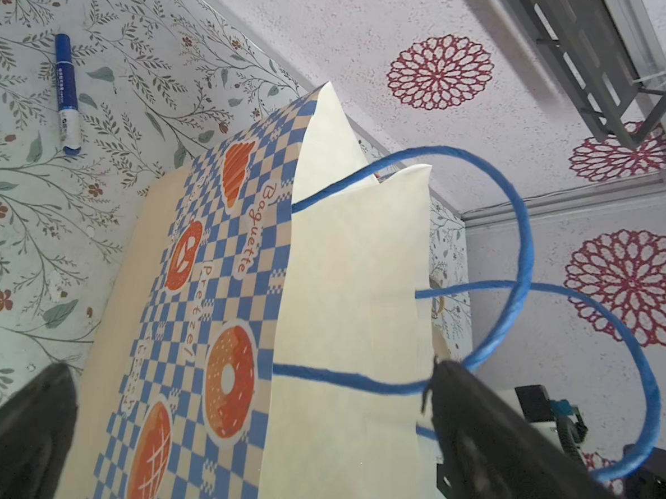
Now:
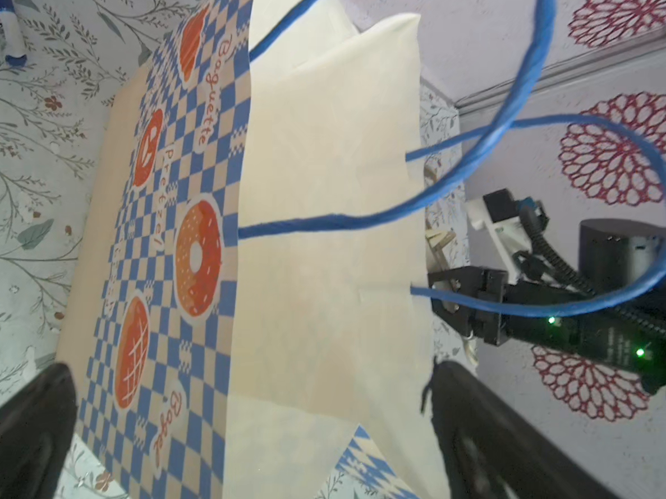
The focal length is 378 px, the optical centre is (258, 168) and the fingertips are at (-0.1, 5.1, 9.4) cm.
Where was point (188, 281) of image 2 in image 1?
[217, 400]
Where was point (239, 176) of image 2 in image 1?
[276, 315]
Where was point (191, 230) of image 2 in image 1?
[224, 351]
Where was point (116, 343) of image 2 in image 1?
[133, 446]
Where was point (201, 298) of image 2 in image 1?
[230, 421]
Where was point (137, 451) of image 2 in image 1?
out of view
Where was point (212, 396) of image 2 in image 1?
out of view
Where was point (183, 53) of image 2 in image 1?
[226, 178]
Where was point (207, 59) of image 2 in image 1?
[251, 195]
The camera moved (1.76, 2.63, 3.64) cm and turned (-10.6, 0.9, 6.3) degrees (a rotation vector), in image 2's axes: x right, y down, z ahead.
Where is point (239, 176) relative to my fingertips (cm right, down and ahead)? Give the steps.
In image 1: (276, 315)
Lens distortion: small, but non-square pixels can throw off triangulation
Depth ≈ 14.9 cm
Right of the camera = (x − centre x) × depth / focal length = (239 − 258) × 14.9 / 378 = -0.7 cm
Down from the camera = (y − centre y) × depth / focal length = (176 − 168) × 14.9 / 378 = 0.3 cm
Offset = (right, down, depth) − fingertips = (-0.7, 0.3, 14.9) − (-0.1, 5.1, 9.4) = (-0.6, -4.8, 5.5) cm
Between the fingers? no
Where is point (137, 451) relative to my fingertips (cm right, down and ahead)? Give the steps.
In image 1: out of view, so can't triangulate
Depth ≈ 17.6 cm
Right of the camera ≈ -5.6 cm
Down from the camera ≈ 12.4 cm
Offset = (right, down, depth) − fingertips = (-5.6, 12.4, 17.6) − (-0.1, 5.1, 9.4) = (-5.5, 7.3, 8.2) cm
Between the fingers? no
